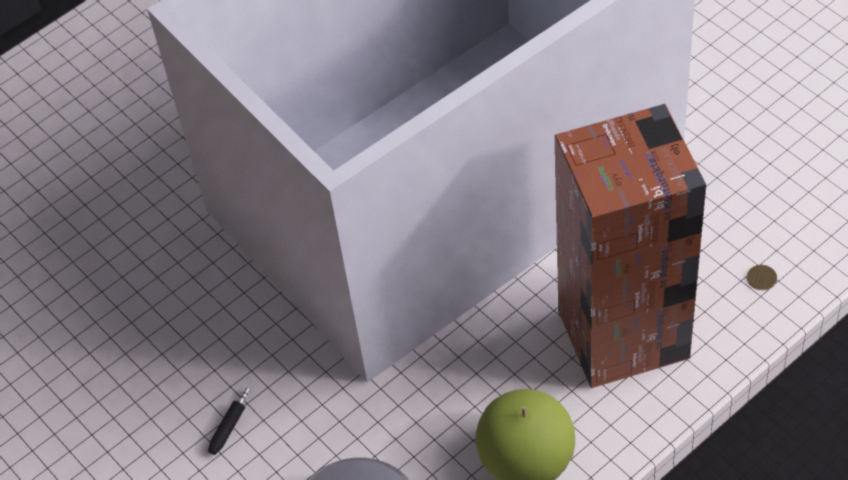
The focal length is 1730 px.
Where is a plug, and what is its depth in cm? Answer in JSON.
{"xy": [227, 424], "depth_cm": 118.3}
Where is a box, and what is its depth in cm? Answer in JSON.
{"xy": [628, 243], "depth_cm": 106.1}
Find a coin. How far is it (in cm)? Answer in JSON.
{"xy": [762, 277], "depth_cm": 123.0}
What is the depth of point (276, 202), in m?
1.135
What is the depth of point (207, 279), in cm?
126.7
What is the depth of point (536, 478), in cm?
111.4
